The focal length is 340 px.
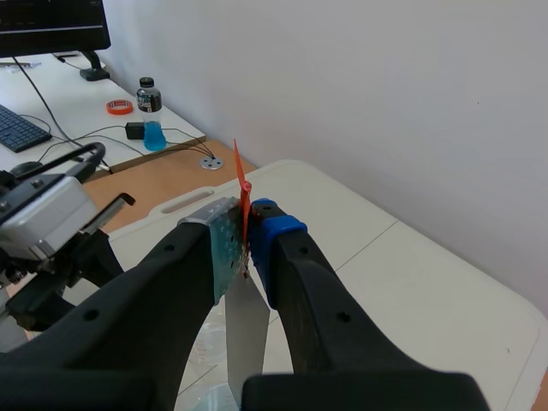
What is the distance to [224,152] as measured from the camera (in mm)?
1147

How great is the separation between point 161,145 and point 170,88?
0.315 metres

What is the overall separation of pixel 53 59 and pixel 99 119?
0.713 metres

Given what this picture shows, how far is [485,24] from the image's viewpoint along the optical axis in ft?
1.687

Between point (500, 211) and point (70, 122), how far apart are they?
4.289 ft

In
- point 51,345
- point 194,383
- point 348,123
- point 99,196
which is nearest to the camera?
point 51,345

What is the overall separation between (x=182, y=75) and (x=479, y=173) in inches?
39.44

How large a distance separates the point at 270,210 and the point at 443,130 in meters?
0.616

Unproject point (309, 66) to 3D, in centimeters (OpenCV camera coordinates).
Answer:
(7.3, -32.4, 78.7)

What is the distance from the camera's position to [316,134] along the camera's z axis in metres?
0.859

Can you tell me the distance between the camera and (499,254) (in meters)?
0.647

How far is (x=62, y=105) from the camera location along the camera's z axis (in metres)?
1.258

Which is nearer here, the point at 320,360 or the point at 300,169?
the point at 320,360

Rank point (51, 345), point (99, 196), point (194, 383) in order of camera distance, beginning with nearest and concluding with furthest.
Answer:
point (51, 345), point (194, 383), point (99, 196)

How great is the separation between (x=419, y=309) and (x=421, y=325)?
0.025m

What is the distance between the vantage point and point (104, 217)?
27.9cm

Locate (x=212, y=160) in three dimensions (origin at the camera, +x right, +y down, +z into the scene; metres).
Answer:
(-0.216, -0.142, 1.101)

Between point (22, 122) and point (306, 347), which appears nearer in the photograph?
point (306, 347)

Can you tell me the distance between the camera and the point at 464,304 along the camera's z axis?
492 millimetres

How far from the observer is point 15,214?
0.589 ft

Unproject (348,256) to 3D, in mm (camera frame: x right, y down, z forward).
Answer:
(111, 84, 538)

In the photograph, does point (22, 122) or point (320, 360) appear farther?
point (22, 122)

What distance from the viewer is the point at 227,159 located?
111.6cm
